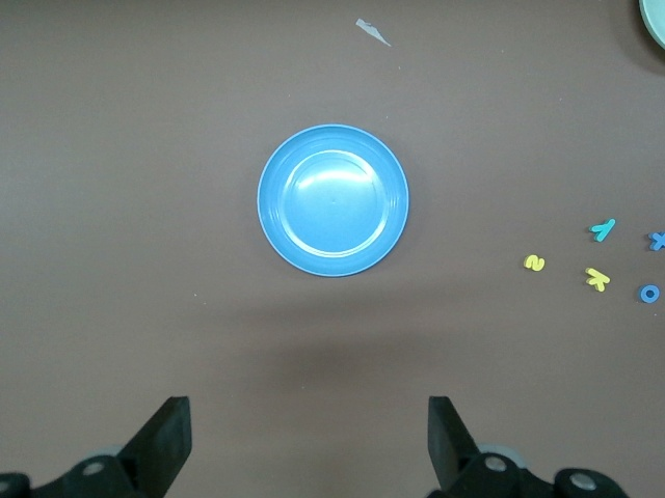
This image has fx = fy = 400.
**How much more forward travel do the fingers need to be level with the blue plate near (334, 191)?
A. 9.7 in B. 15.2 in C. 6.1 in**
B. 15.2 in

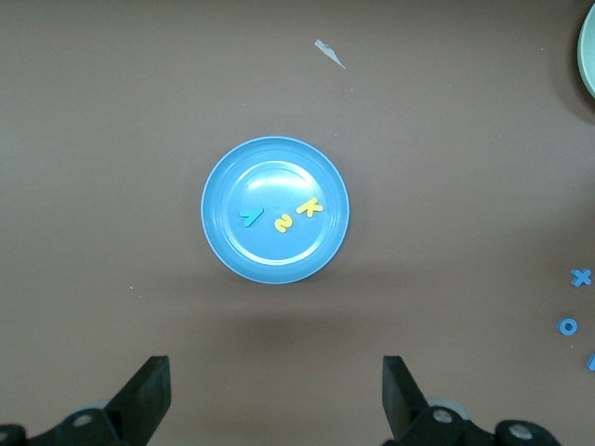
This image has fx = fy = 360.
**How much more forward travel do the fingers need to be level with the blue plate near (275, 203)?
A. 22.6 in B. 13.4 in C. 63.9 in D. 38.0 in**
B. 13.4 in

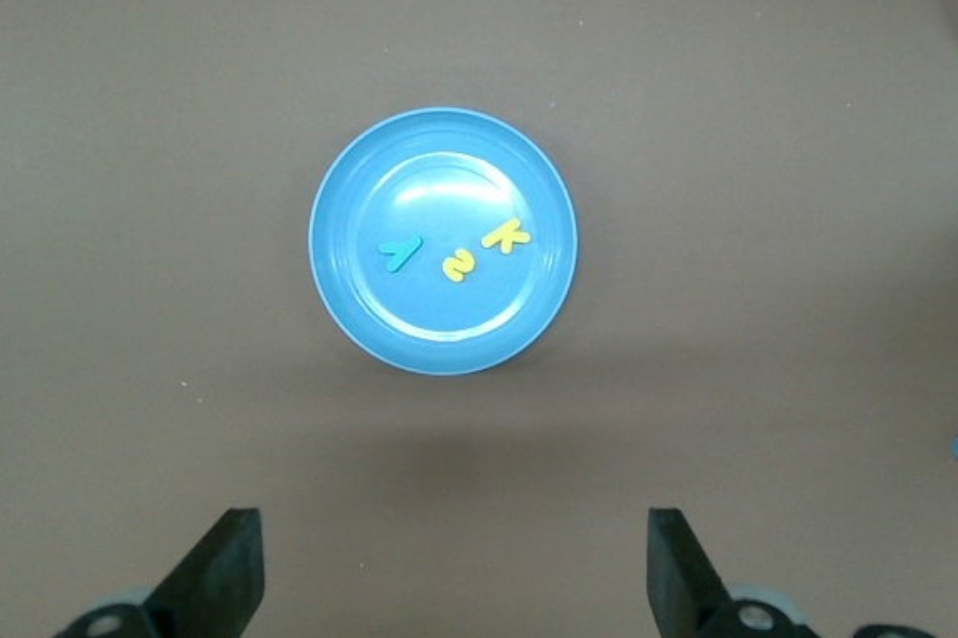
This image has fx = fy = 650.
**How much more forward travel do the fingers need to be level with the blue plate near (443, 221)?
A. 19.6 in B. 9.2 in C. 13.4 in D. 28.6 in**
C. 13.4 in

